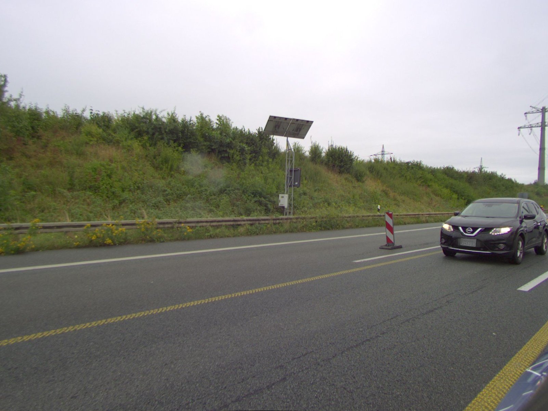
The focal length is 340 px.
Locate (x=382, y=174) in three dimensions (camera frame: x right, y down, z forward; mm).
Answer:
(13085, -3554, 41423)

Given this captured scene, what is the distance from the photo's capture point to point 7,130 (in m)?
15.7

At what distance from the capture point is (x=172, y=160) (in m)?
20.7

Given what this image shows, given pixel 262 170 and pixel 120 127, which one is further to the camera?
pixel 262 170

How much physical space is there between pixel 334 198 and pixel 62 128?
63.3 ft

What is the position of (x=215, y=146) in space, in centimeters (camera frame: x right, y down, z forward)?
(-434, -422, 2509)

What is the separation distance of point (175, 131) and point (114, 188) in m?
7.97

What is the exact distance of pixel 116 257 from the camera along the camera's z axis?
8.74 meters

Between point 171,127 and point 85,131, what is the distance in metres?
5.28

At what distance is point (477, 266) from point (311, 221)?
34.3 ft

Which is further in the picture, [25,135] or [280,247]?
[25,135]

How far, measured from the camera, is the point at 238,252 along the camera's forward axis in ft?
31.9

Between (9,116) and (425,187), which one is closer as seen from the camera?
(9,116)

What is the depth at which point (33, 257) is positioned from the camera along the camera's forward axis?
853cm

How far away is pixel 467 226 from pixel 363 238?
5.51 metres

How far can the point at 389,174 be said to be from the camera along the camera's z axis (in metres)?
41.4

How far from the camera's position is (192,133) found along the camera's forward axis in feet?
78.0

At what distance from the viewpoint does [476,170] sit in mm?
64601

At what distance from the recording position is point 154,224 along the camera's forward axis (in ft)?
40.3

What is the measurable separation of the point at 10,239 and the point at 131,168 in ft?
34.1

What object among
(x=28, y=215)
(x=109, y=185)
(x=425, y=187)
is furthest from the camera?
(x=425, y=187)

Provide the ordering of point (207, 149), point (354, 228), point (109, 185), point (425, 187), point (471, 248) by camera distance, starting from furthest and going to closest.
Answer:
point (425, 187) → point (207, 149) → point (354, 228) → point (109, 185) → point (471, 248)

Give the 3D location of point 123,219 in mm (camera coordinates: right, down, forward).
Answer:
(-6097, 538, 13567)
